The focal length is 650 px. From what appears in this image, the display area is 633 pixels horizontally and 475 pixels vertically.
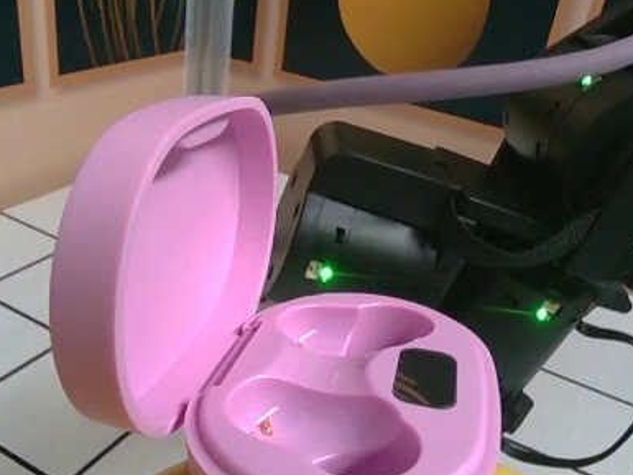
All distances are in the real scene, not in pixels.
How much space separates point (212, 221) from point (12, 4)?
59.4cm

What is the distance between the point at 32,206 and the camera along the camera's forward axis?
0.654m

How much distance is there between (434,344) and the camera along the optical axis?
0.099 meters

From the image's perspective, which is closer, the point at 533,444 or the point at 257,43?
the point at 533,444

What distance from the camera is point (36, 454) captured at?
0.381m

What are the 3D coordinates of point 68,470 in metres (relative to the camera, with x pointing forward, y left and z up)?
(0.373, 0.145, -0.137)

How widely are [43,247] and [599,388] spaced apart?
0.492m

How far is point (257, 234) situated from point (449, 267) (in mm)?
131

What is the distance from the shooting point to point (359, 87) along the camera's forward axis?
185 millimetres

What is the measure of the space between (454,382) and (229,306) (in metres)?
0.043

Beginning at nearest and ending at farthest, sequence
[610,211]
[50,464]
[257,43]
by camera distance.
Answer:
[610,211] < [50,464] < [257,43]

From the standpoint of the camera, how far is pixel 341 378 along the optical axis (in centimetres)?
9.0

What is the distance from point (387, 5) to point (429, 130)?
0.488 feet

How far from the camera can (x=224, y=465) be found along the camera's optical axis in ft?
0.236

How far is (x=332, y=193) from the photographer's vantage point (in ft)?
0.737

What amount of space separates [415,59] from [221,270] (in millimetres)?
687

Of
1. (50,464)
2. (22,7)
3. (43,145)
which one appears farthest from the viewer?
(43,145)

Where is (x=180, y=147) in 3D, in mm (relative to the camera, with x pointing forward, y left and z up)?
(90, 19, 12)

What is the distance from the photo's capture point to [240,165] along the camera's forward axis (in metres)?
0.112

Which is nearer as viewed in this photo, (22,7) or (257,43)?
(22,7)

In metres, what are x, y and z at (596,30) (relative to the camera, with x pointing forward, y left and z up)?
(0.230, -0.098, 0.073)

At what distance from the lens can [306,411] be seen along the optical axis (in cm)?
8.6
